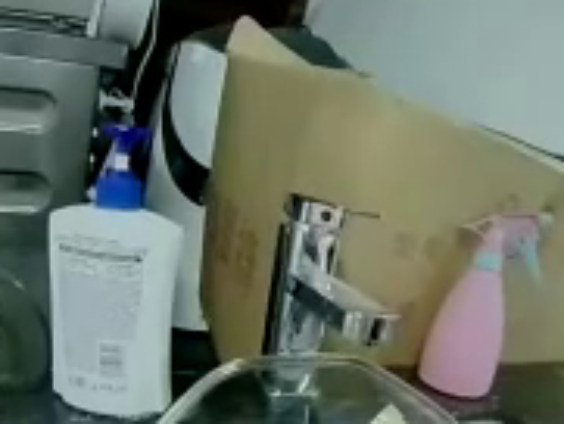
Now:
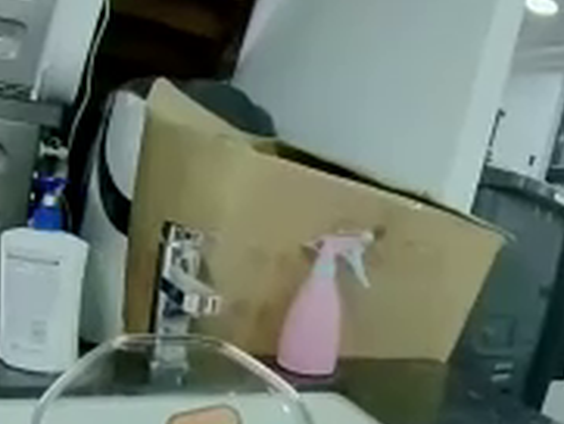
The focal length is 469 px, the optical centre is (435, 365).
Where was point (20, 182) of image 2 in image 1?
[75, 142]
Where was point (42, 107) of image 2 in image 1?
[101, 45]
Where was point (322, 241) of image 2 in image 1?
[488, 222]
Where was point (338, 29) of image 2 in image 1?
out of view
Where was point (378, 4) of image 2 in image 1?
out of view
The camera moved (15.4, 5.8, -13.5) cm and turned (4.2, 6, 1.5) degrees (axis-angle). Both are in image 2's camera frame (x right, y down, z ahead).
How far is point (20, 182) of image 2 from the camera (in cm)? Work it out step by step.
Match in image 1: (75, 142)
Lens distortion: too large to triangulate
Depth ≈ 55.0 cm
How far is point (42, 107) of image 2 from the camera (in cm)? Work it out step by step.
Match in image 1: (101, 45)
Lens distortion: too large to triangulate
Depth ≈ 53.6 cm
